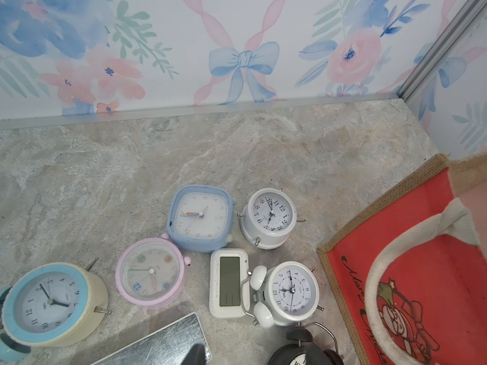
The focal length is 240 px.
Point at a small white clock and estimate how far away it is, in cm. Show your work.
Pixel: (269, 212)
Edges: (250, 242), (286, 195)
Size in pixels = sqrt((286 - 250)**2 + (242 - 195)**2) = 59 px
Physical size ~ 9.2 cm
Depth = focal length * physical size / size in pixels = 240 * 9.2 / 59 = 37.4 cm
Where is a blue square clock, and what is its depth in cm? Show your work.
Pixel: (202, 211)
Edges: (198, 251), (202, 185)
Size in pixels = sqrt((202 - 198)**2 + (251 - 185)**2) = 66 px
Physical size ~ 9.6 cm
Depth = focal length * physical size / size in pixels = 240 * 9.6 / 66 = 34.9 cm
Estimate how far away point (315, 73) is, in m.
0.55
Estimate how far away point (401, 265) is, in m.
0.26
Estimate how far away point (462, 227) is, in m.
0.19
